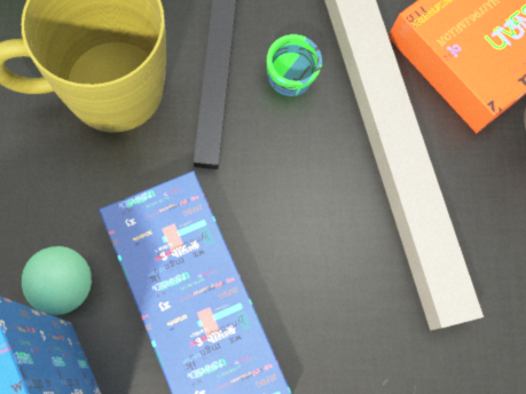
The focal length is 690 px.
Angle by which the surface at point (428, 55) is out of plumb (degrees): 0
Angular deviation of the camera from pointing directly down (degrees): 15
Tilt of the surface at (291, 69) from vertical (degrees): 90
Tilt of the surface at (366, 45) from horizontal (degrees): 0
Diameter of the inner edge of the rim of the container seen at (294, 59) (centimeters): 3
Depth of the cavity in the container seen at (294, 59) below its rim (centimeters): 2
